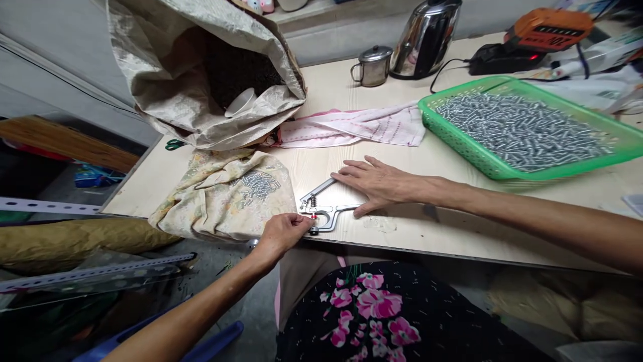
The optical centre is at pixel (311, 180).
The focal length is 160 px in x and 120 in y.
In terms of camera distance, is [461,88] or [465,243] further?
[461,88]

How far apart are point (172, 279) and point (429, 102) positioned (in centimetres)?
171.5

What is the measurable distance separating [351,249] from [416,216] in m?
0.201

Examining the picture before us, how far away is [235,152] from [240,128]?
0.090 m

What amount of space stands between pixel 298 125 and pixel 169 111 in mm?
282

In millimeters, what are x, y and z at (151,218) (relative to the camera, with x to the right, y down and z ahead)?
(-401, 125, 396)

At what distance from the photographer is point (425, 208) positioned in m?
0.281

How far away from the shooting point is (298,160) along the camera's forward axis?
0.405 metres

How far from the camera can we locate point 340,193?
0.335 m

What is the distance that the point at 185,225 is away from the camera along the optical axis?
36.1cm

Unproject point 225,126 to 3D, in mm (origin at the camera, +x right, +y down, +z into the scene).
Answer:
(-184, -154, 340)

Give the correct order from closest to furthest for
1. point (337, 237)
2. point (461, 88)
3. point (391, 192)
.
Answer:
point (391, 192)
point (337, 237)
point (461, 88)

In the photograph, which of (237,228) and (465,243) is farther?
(237,228)

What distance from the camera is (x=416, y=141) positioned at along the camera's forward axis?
34.9cm

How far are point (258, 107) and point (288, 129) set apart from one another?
10.0cm

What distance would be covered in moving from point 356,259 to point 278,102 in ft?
1.692

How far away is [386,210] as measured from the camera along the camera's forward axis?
0.296 m

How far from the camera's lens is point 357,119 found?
1.236 feet

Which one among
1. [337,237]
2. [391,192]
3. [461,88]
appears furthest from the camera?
[461,88]

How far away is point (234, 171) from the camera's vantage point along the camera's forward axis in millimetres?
391

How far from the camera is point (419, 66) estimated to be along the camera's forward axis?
1.346 ft

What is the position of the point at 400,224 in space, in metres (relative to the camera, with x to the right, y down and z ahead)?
(0.158, 0.104, 0.279)

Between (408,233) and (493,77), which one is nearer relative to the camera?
(408,233)
